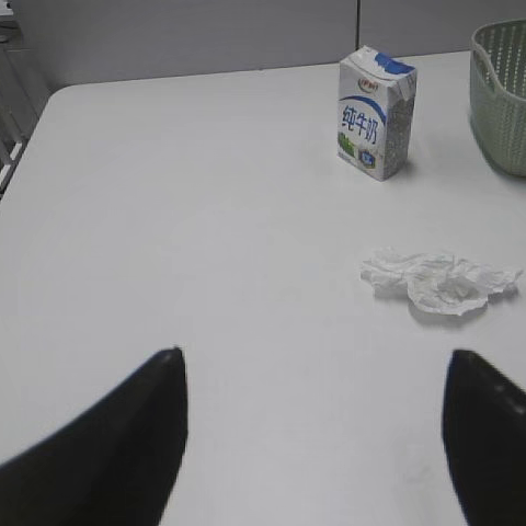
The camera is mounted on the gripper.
The distance from the camera to the paper at pixel (444,284) is 42.2 cm.
The left/right gap between the gripper fingers and the paper at pixel (444,284) measures 10.6 cm right.
